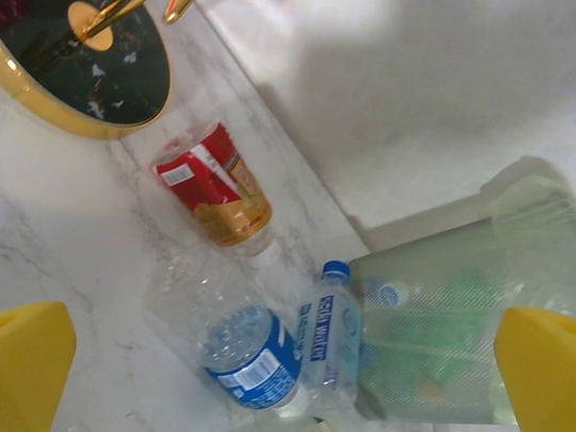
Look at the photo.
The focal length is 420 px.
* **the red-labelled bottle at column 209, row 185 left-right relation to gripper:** left
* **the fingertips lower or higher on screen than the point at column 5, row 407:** higher
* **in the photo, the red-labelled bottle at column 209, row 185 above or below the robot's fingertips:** above
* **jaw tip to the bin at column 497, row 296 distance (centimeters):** 38.3
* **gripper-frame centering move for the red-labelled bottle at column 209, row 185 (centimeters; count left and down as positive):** 5.8, 7.7
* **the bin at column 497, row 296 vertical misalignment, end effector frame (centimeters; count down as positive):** 21.3
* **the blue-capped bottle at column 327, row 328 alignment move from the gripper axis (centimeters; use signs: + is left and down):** -4.1, 24.3
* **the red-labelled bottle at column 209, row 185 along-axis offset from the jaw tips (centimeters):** 21.0
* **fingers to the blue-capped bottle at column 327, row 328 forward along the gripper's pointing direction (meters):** 0.227
